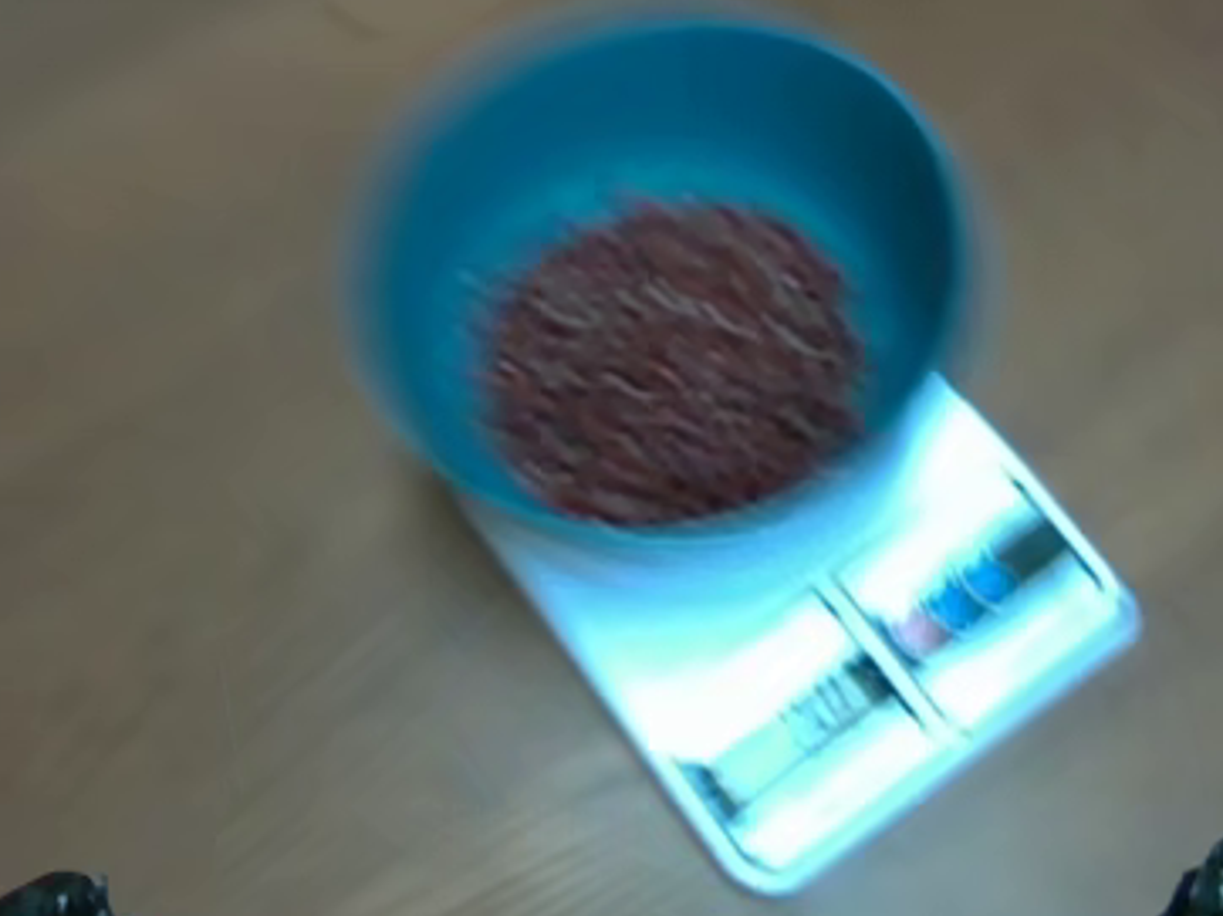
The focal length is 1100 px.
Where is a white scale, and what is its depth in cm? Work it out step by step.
Pixel: (819, 654)
Opposite edges: (612, 712), (997, 437)
Size in the image = sqrt((997 - 612)^2 + (712 - 437)^2) = 473 px
Actual size: about 15.1 cm
Distance from the camera = focal length * actual size / size in the image = 1100 * 15.1 / 473 = 35.1 cm
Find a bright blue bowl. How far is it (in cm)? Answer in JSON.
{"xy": [643, 103], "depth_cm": 34.6}
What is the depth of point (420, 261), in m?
0.33
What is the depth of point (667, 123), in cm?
35.4
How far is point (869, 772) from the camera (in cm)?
32.8
